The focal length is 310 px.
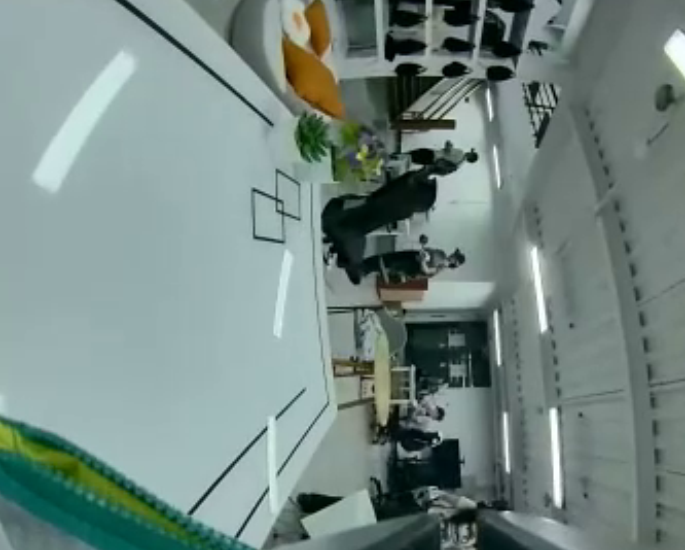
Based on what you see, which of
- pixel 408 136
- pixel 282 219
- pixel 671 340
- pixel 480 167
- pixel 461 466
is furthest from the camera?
pixel 408 136

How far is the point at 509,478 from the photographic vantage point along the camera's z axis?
3292 mm

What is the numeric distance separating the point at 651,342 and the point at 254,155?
112.91 inches

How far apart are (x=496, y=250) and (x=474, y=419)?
8.289 ft

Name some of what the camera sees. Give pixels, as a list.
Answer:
- pouch (83,491)

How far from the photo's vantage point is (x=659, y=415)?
1387 millimetres

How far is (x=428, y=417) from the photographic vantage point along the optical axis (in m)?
4.123

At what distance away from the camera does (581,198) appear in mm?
3038

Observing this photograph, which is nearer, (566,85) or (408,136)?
(566,85)

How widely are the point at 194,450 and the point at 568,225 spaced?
14.350 feet

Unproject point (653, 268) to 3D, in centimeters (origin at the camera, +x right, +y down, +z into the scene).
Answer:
(241.7, -23.1, 173.9)

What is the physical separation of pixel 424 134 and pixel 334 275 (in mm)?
3112

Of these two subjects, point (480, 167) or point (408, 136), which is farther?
point (408, 136)

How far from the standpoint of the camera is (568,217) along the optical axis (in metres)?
3.365

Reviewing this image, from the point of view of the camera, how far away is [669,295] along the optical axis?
1.514m

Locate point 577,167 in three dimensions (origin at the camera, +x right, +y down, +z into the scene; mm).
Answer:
(2676, -1505, 3146)

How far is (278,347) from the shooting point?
49.1cm

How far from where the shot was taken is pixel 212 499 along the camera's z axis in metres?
0.279
